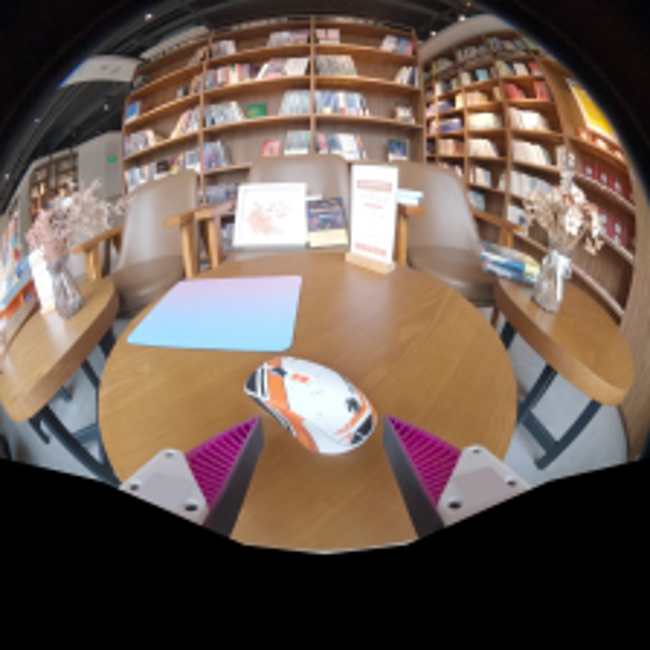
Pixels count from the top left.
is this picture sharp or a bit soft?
it's a bit soft, with little fine detail visible.
What's the distance to the light blue mouse mat at (219,311) from the camera position? [millimetres] Return JSON.
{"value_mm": 367}
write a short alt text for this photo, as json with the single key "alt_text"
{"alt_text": "fisheye view of a gripper over a round wooden table in a room lined with bookshelves"}
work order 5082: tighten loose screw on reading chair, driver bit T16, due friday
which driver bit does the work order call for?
it calls for a T16 bit.
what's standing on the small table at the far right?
a glass vase of dried flowers
